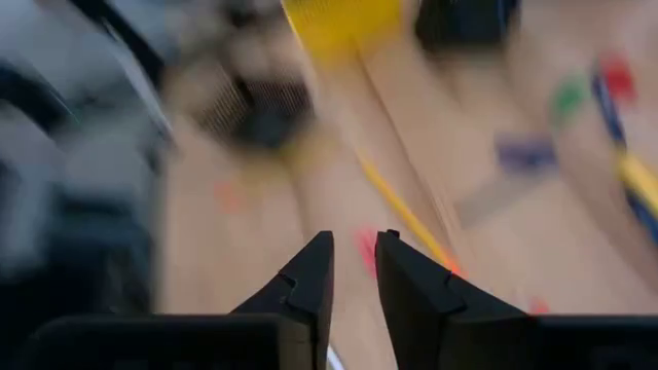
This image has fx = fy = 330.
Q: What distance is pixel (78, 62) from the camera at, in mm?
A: 701 mm.
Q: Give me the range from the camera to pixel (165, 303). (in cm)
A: 39.3 cm.
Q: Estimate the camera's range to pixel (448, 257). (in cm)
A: 30.2 cm.
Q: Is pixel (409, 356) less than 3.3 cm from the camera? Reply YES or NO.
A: NO.
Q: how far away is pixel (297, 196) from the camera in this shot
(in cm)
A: 39.6 cm.
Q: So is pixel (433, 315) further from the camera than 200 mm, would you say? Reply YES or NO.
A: NO.
